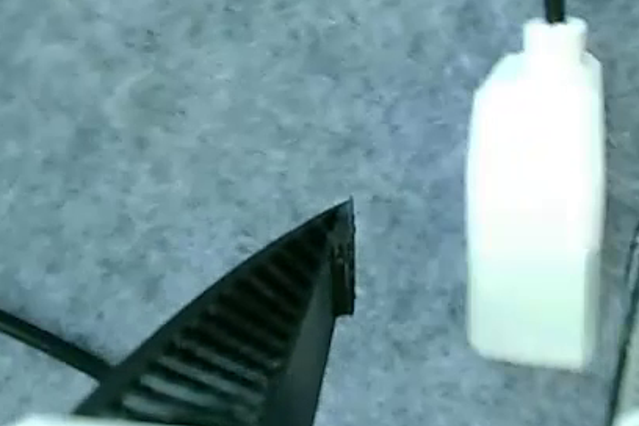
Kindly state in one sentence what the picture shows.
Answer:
The picture shows a black, ribbed gripper finger near a white, block-shaped object with a dark cord at one end.
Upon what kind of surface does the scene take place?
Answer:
A mottled grey surface
Can I get the width of the object at <533, 209> (cm)? A rough figure will do.
Answer:
2 cm
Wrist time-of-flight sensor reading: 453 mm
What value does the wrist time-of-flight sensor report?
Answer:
The wrist time-of-flight sensor reports 453 mm.
camera to the object at <533, 209> distance pls
[cm] A rough figure will do.
Answer:
12 cm
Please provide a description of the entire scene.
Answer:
A white, block-shaped object with a narrow neck and a dark cord at its top lies on a mottled grey surface. A black, ribbed gripper finger tapering to a point extends into view from the bottom of the image. A dark edge is partly visible at the right side.
